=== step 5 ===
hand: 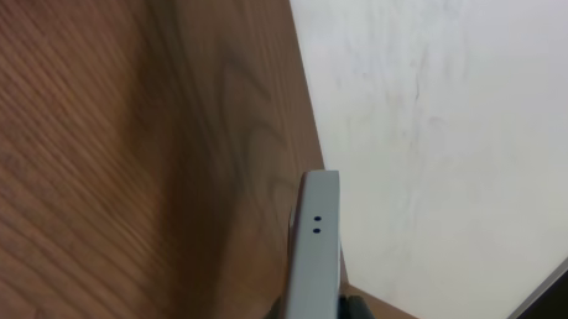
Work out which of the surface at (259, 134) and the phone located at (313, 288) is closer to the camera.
the phone located at (313, 288)
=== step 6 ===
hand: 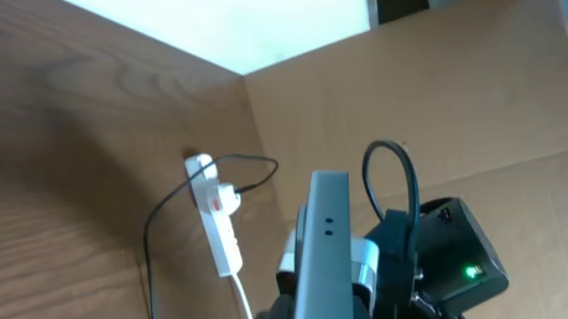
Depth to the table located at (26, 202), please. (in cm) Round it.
~38 centimeters
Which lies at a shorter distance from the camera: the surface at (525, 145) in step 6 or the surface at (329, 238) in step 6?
the surface at (329, 238) in step 6
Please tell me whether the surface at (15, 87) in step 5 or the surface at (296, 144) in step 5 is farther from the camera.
the surface at (296, 144) in step 5
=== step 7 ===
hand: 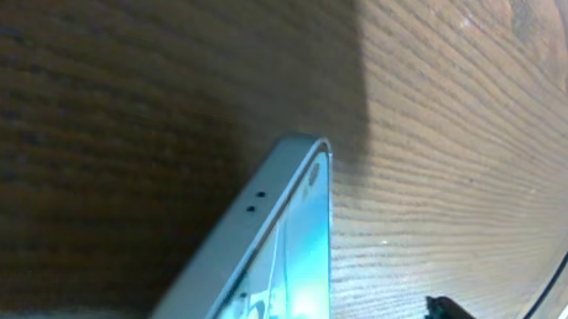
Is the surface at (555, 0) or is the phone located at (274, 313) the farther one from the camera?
the surface at (555, 0)
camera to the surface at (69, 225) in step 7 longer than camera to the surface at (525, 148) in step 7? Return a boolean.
false
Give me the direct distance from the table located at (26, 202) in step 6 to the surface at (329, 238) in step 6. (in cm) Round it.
~37 centimeters
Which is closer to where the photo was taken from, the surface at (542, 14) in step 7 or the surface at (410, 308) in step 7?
the surface at (542, 14) in step 7
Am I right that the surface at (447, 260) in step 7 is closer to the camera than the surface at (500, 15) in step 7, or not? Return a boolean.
false
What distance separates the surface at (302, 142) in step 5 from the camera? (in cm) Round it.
~55 centimeters
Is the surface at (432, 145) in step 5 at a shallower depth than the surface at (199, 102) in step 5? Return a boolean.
false
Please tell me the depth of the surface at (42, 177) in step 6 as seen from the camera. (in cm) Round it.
~40 centimeters
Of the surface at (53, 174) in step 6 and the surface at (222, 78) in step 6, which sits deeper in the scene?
the surface at (222, 78) in step 6
